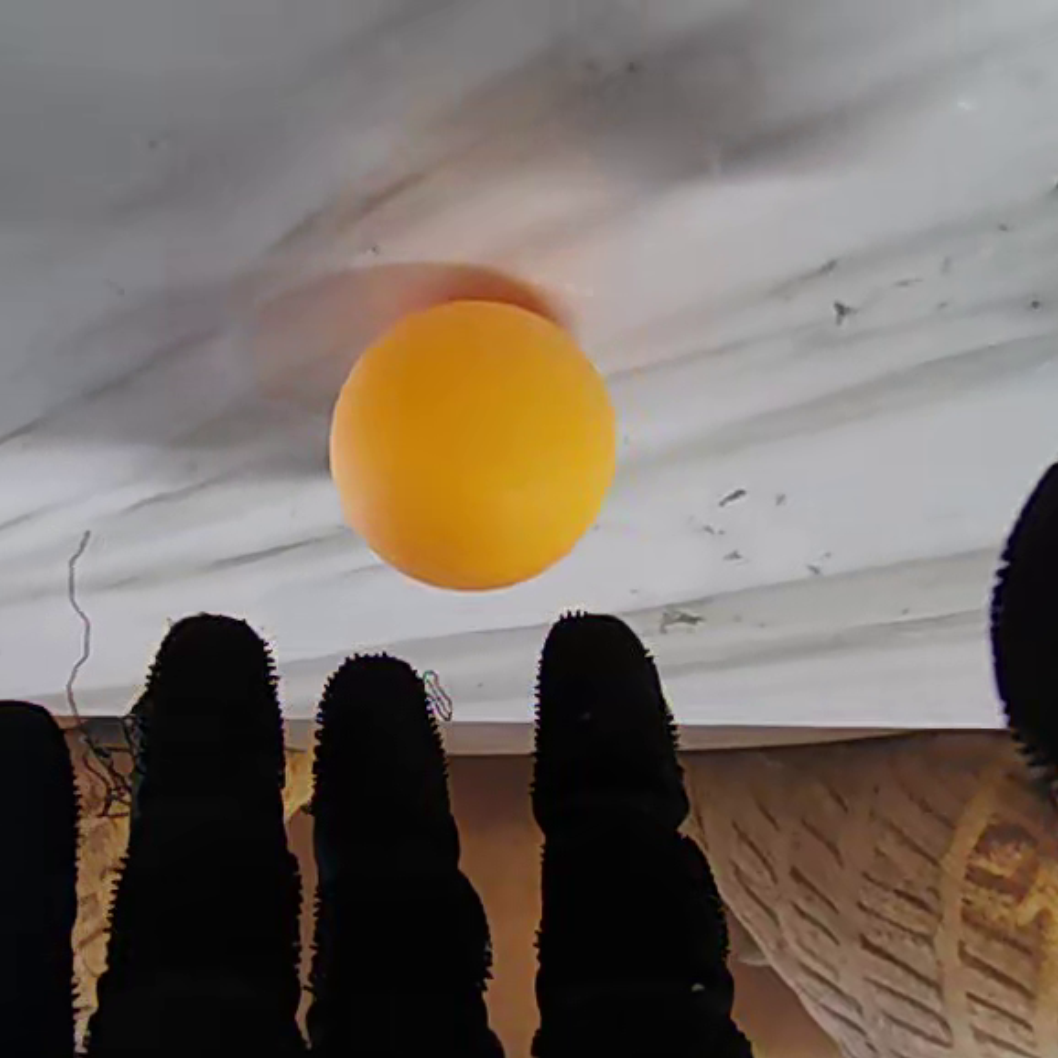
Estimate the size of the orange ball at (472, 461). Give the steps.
Real size ≈ 3.7 cm
Opposite edges: (472, 302), (472, 590)
Size in pixels = 590 - 302 = 288 px
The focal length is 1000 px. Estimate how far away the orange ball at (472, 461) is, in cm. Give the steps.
Distance = focal length · real size / size in pixels = 1000 · 3.7 / 288 = 12.8 cm
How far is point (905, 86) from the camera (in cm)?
10.3
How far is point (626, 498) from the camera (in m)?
0.202
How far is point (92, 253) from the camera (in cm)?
13.2
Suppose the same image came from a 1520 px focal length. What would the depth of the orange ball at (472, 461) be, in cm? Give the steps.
Distance = focal length · real size / size in pixels = 1520 · 3.7 / 288 = 19.5 cm
